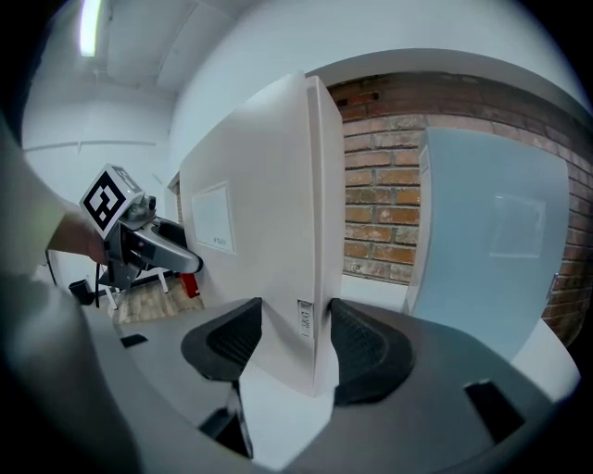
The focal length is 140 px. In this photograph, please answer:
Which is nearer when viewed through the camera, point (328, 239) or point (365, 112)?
point (328, 239)

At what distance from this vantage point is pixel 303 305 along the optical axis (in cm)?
8.1

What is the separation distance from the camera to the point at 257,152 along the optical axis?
0.078m

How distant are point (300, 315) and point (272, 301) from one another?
23mm

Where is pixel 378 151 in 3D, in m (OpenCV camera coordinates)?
(0.250, -0.250, 0.363)

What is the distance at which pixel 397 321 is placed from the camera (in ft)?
0.166

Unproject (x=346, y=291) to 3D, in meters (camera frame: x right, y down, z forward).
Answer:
(0.146, 0.174, 0.385)

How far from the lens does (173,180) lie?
1362 millimetres

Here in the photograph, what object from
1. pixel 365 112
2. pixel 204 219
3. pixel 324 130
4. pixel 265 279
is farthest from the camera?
pixel 365 112

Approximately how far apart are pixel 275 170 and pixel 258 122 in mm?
37

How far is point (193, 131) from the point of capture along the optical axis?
0.809m

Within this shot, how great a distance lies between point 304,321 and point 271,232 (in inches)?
2.44

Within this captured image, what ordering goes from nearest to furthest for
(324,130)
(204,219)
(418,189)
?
(324,130) < (204,219) < (418,189)

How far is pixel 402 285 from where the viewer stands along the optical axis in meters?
0.371

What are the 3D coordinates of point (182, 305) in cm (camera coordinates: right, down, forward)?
(-127.3, 82.0, 119.9)

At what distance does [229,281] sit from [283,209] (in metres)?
0.086

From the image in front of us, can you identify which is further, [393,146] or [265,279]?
[393,146]

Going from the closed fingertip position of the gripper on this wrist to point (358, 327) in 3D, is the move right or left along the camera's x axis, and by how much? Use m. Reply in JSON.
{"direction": "right", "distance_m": 0.038}

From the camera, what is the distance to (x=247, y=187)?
0.086 metres

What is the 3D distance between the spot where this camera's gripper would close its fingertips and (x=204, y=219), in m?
0.104

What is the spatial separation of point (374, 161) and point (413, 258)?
320 millimetres

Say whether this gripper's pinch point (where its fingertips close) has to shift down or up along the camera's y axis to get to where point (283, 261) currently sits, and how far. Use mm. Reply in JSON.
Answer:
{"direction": "up", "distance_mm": 36}

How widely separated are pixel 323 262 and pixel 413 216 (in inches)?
16.63

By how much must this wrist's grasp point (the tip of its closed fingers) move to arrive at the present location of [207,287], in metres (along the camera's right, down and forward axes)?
(-0.097, 0.011, 0.033)

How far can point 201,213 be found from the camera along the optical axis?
0.389ft

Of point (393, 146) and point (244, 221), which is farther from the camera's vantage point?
point (393, 146)

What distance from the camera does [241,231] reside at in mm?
96
